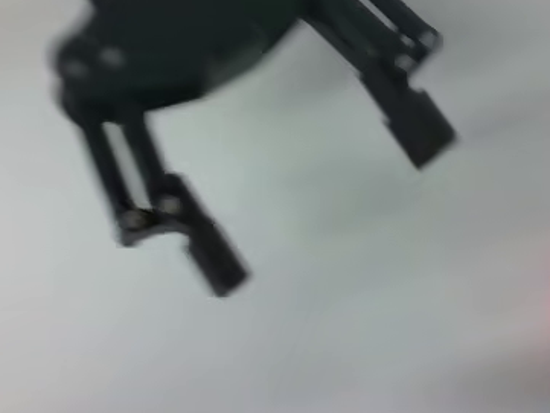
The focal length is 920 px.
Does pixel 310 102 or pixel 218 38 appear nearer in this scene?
pixel 218 38

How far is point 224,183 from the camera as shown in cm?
37.1

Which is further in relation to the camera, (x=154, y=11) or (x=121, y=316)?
(x=121, y=316)

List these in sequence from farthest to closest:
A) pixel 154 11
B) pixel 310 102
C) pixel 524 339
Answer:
1. pixel 310 102
2. pixel 524 339
3. pixel 154 11

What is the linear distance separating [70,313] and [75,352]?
0.017m

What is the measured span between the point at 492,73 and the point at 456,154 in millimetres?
39

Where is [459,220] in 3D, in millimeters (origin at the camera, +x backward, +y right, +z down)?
(-337, 67, 5)

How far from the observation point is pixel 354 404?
12.34 inches

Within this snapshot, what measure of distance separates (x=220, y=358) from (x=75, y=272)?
7.5cm

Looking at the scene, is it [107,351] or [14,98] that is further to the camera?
[14,98]

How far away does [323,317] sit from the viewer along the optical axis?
332 mm

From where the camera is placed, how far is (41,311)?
0.363 meters

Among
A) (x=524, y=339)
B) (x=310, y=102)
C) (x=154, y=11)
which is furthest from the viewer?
(x=310, y=102)

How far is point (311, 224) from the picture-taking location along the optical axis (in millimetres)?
352

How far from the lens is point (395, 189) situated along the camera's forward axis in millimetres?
350

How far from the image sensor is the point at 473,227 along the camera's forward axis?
1.099ft

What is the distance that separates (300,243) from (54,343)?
10.2 centimetres

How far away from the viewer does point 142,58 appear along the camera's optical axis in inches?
9.01

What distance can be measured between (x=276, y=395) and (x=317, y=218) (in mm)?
70

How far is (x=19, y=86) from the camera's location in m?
0.426

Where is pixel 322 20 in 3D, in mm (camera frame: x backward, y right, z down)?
(-245, 13, -50)

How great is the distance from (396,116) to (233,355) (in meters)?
0.123

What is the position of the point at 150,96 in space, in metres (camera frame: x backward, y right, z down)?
(-0.233, -0.032, -0.028)
